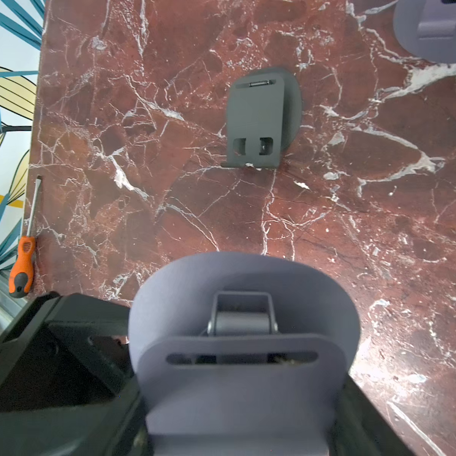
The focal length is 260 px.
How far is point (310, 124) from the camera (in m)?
0.248
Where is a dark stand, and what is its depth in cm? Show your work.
Position in the image: (258, 122)
Edges: (226, 114), (300, 122)
Apparent size = √((300 - 226)² + (122 - 114)²) = 74 px
Physical size ≈ 7.5 cm
Depth = focal length × physical size / apparent size = 260 × 7.5 / 74 = 26.4 cm
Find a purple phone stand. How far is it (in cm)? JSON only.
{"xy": [243, 355], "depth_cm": 7.2}
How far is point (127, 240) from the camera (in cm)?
35.6
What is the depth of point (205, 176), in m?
0.299
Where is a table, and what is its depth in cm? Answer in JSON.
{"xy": [395, 236], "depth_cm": 22.2}
